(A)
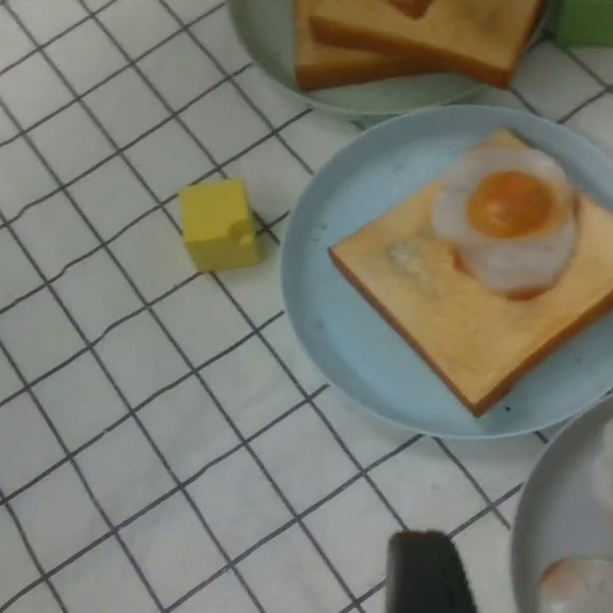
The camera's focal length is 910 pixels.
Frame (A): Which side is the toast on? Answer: right
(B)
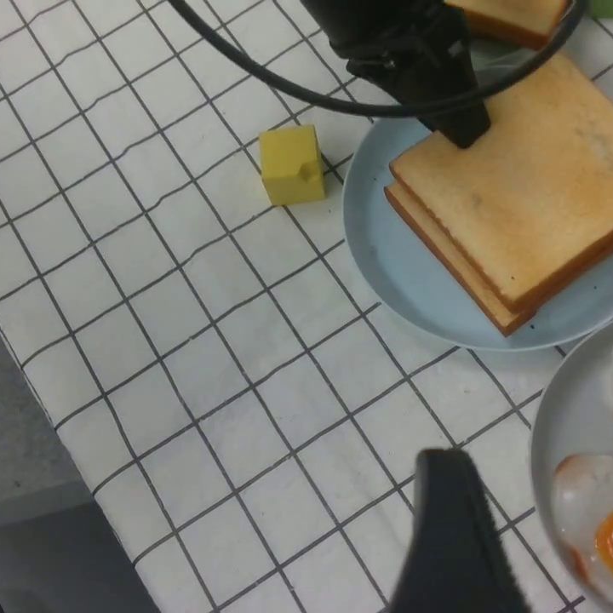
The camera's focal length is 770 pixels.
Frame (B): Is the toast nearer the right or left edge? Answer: right
